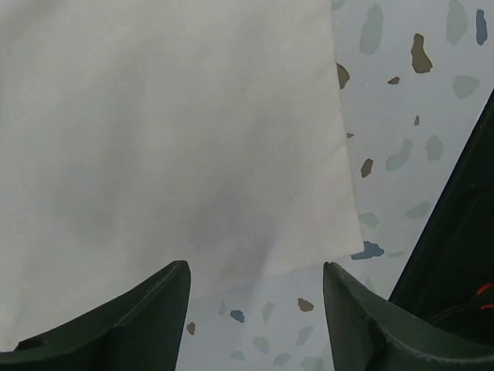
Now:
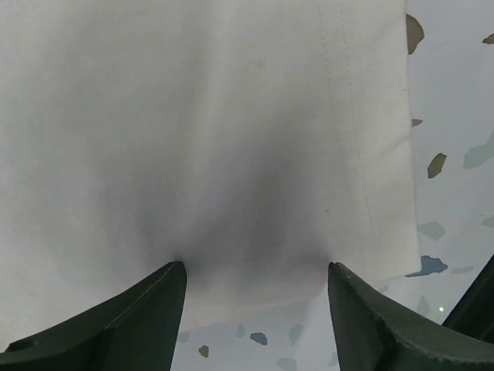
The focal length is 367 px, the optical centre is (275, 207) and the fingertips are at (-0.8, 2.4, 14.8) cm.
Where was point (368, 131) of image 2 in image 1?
[317, 139]
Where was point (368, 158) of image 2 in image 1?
[318, 159]
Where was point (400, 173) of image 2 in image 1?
[341, 171]
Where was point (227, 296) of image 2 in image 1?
[212, 272]
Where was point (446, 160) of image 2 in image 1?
[373, 163]
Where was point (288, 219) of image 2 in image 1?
[263, 206]
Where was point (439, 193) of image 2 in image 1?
[371, 190]
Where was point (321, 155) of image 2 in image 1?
[285, 156]
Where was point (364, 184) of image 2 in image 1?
[316, 179]
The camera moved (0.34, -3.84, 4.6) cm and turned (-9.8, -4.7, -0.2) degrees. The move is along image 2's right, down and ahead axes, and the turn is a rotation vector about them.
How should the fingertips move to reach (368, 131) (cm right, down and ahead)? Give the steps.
In image 1: (317, 139)
Lens distortion: small
With the camera's turn undone = (317, 139) rotated by (9.8, 4.7, 0.2) degrees = (351, 70)
Shift in y = 70 - 131 = -61 px
Pixels from centre = 70 - 207 = -137 px
Depth = (focal length * move down - pixels from centre * move ahead) / shift = (367 * (-3.84) - (-137) * 4.6) / (-61) = (-1409.28 - (-630.2)) / (-61) = -779.08 / (-61) = 12.8 cm
Right of the camera = (x - centre x) * depth / focal length = (368 - 275) * 12.8 / 367 = 3.2 cm
Down from the camera = (y - centre y) * depth / focal length = (131 - 207) * 12.8 / 367 = -2.7 cm
Offset = (right, down, depth) - fingertips = (3.2, -2.7, 12.8) - (-0.8, 2.4, 14.8) = (4.0, -5.1, -2.0) cm
Between the fingers? no
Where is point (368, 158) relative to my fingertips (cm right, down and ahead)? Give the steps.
In image 1: (318, 159)
Lens distortion: small
With the camera's turn undone = (318, 159) rotated by (9.8, 4.7, 0.2) degrees = (352, 92)
Shift in y = 92 - 158 = -66 px
Pixels from centre = 92 - 207 = -115 px
Depth = (focal length * move down - pixels from centre * move ahead) / shift = (367 * (-3.84) - (-115) * 4.6) / (-66) = (-1409.28 - (-529)) / (-66) = -880.28 / (-66) = 13.3 cm
Right of the camera = (x - centre x) * depth / focal length = (368 - 275) * 13.3 / 367 = 3.4 cm
Down from the camera = (y - centre y) * depth / focal length = (158 - 207) * 13.3 / 367 = -1.8 cm
Offset = (right, down, depth) - fingertips = (3.4, -1.8, 13.3) - (-0.8, 2.4, 14.8) = (4.2, -4.2, -1.5) cm
Between the fingers? no
